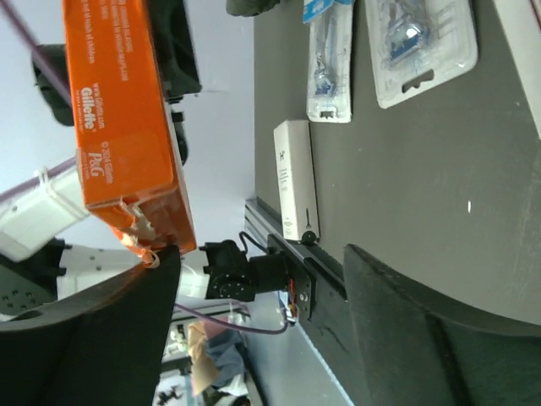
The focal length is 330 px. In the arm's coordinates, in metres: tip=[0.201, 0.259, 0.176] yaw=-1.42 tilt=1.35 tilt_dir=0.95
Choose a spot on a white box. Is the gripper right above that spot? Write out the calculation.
White box: pixel (292, 134)
Where the gripper would land: (520, 231)
Error right in the image ~ -0.287 m
Error up in the image ~ 0.080 m
Image right, in the arm's axes = (cos(yaw), sin(yaw)) = (cos(-1.42), sin(-1.42)) = (0.150, -0.989)
Image up, in the arm's axes = (-sin(yaw), cos(yaw)) = (0.989, 0.150)
Move = error right * image right + error up * image up = -0.287 * (0.150, -0.989) + 0.080 * (0.989, 0.150) = (0.036, 0.296) m
Target = tip + move = (0.201, 0.259) + (0.036, 0.296) = (0.237, 0.555) m
Distance to move = sqrt(0.036**2 + 0.296**2) = 0.298 m
Lined up (within 0.02 m)? 0.298 >= 0.02, so no
